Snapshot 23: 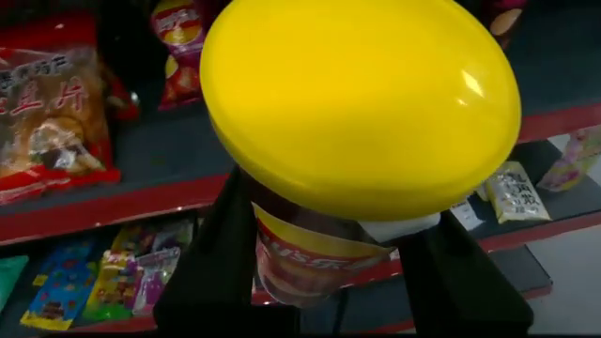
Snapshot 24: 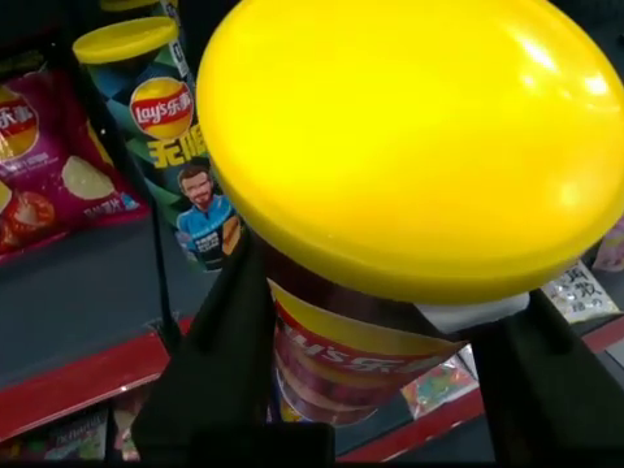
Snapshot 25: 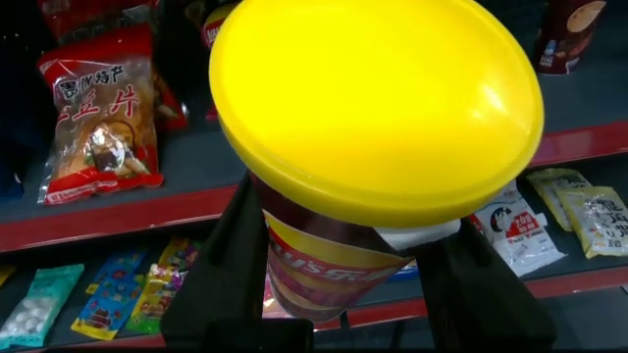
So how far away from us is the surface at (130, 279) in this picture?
81.7 cm
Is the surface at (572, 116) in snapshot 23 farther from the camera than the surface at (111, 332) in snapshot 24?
Yes
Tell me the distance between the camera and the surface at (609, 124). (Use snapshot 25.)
39.0 cm
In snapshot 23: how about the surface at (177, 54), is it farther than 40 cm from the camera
Yes
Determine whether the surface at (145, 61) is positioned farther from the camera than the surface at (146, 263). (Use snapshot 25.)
No
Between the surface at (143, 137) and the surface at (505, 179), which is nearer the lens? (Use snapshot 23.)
The surface at (143, 137)
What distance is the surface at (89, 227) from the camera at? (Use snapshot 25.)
43.3 cm
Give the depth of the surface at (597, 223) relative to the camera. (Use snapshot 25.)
73.2 cm
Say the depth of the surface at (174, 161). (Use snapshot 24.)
32.9 cm
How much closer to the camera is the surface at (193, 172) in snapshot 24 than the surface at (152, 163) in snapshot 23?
9.6 cm
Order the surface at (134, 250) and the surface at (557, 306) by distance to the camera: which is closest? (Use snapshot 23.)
The surface at (134, 250)
